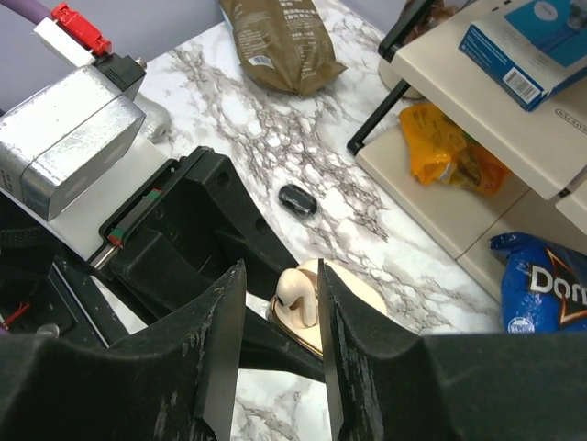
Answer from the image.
[request] depth from camera for the spot at (107, 206)
(A) 314 mm (B) 34 mm (C) 149 mm (D) 71 mm
[reply] (C) 149 mm
[request] Verify: the spot at (516, 39) has smaller depth from the camera than the spot at (173, 298).
(A) Yes (B) No
[reply] (B) No
[request] I'd like to know the distance between the spot at (107, 206) and the spot at (173, 298).
(A) 88 mm (B) 166 mm (C) 47 mm
[reply] (C) 47 mm
[request] Pick the nearer of the spot at (261, 413) and the spot at (325, 17).
(A) the spot at (325, 17) (B) the spot at (261, 413)
[reply] (B) the spot at (261, 413)
[request] Does the camera see the spot at (404, 320) from a shorter distance than the spot at (349, 169)?
(A) Yes (B) No
[reply] (A) Yes
[request] Any idea how far the spot at (349, 169) is from the spot at (404, 320)?
(A) 259 mm (B) 1074 mm (C) 127 mm (D) 527 mm
[reply] (A) 259 mm
[request] Estimate, in the real 3D scene, the distance from the spot at (516, 39) to the spot at (325, 17).
(A) 260 mm (B) 470 mm (C) 850 mm
[reply] (B) 470 mm
